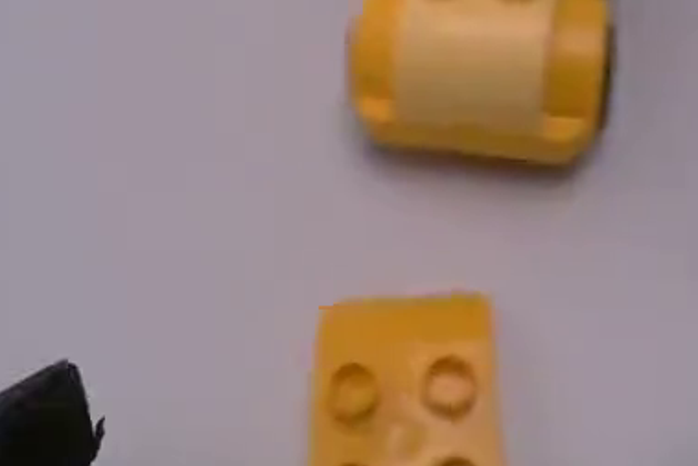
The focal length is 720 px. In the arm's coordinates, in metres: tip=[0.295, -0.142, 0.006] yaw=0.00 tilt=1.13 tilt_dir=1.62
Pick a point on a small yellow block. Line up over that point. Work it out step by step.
Small yellow block: pixel (406, 437)
Going straight down, the gripper lands at: (459, 455)
Offset right in the picture ≈ -0.009 m
Offset up in the picture ≈ 0.003 m
Picture right, in the arm's axes = (cos(yaw), sin(yaw)) = (cos(0.00), sin(0.00)) = (1.000, 0.000)
Picture up, in the arm's axes = (-sin(yaw), cos(yaw)) = (0.000, 1.000)
Move = offset right × picture right + offset up × picture up = -0.009 × (1.000, 0.000) + 0.003 × (0.000, 1.000) = (-0.009, 0.003) m
Goal = tip + move = (0.295, -0.142) + (-0.009, 0.003) = (0.286, -0.139) m
Length of the move = √((-0.009)² + 0.003²) = 0.009 m
Lined up before moving (within 0.02 m)? 0.009 < 0.02, so yes
